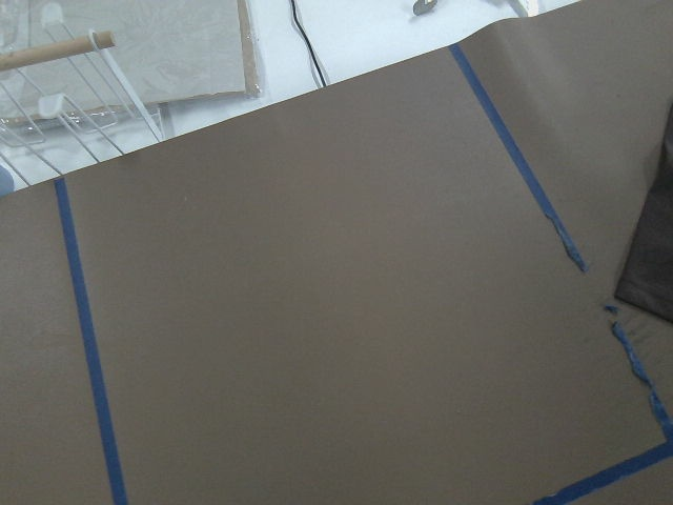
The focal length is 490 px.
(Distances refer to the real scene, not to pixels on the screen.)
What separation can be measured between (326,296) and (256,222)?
0.093m

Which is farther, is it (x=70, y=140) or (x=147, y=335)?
(x=70, y=140)

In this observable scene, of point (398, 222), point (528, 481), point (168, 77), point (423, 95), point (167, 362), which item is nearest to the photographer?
point (528, 481)

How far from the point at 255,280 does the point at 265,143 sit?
134 mm

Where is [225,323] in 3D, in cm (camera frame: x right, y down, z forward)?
(-9.3, 5.7, 40.8)

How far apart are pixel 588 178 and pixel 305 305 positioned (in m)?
0.279

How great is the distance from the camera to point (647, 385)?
382mm

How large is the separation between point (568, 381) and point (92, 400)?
378 millimetres

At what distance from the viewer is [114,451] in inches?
14.82

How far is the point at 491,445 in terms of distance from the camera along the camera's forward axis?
0.371 meters

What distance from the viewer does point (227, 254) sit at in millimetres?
428

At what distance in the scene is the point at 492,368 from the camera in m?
0.390

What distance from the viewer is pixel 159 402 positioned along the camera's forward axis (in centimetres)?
38.8

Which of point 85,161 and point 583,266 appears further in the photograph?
point 85,161

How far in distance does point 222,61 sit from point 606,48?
1.404 ft

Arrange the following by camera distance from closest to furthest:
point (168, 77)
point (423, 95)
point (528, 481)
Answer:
point (528, 481) → point (423, 95) → point (168, 77)

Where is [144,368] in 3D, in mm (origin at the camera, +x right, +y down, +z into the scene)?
(-156, 92, 397)

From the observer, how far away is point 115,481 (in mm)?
369

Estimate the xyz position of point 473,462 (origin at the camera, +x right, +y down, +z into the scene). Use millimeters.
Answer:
(103, 156, 367)

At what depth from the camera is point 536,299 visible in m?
0.407

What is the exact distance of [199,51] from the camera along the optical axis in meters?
0.610

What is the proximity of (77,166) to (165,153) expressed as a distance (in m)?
0.146

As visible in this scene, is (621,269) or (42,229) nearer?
(621,269)
